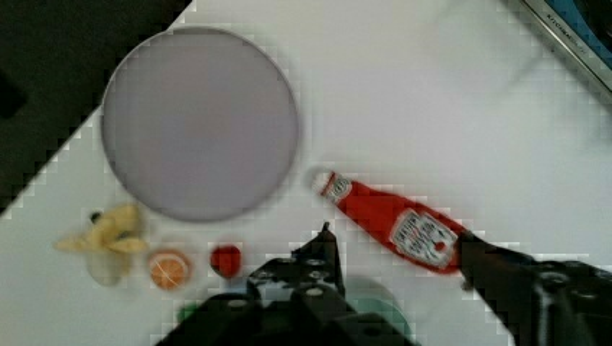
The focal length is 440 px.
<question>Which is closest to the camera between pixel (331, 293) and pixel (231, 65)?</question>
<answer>pixel (331, 293)</answer>
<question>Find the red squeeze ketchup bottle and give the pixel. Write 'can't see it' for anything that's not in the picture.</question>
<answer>(393, 219)</answer>
